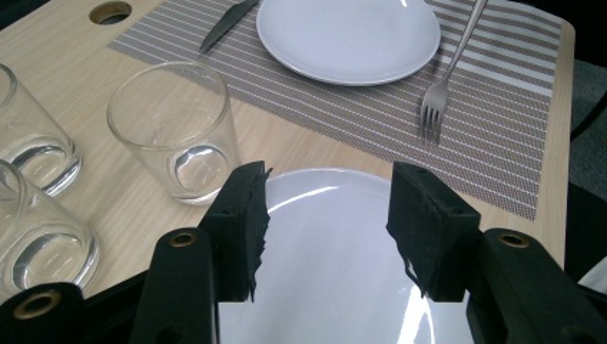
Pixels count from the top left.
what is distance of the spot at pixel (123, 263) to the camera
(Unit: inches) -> 8.8 inches from the camera.
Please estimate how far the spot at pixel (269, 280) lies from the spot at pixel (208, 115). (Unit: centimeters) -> approx 13.6 centimeters
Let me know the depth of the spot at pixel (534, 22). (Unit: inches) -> Somewhere near 14.9 inches.
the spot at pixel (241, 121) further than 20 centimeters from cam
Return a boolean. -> true
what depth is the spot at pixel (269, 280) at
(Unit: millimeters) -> Roughly 213 millimeters from the viewpoint.
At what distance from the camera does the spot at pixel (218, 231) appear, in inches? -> Its depth is about 2.9 inches.
